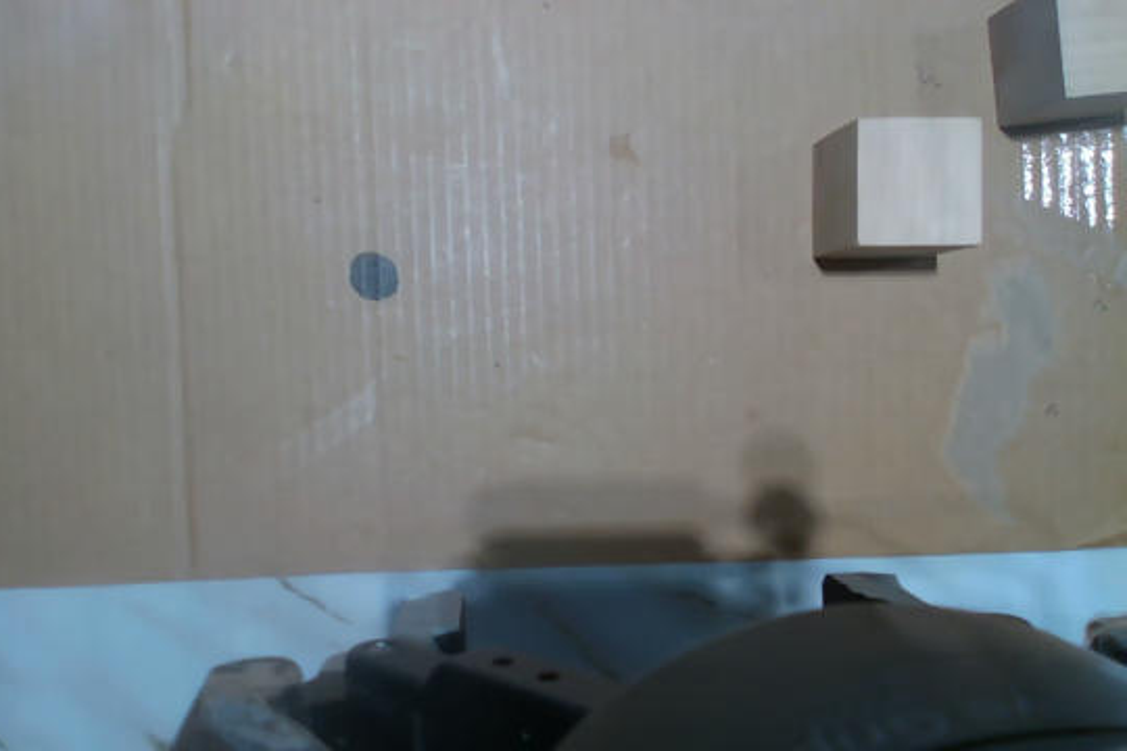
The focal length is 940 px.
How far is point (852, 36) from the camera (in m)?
0.417
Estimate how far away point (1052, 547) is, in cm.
42.1
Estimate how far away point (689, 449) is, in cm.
42.1
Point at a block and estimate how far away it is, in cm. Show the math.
Pixel: (898, 165)
Opposite edges: (898, 117), (898, 255)
Size in the image = 255 − 117 = 138 px
Real size ≈ 5.3 cm
Distance from the camera = focal length × real size / size in the image = 940 × 5.3 / 138 = 36.1 cm
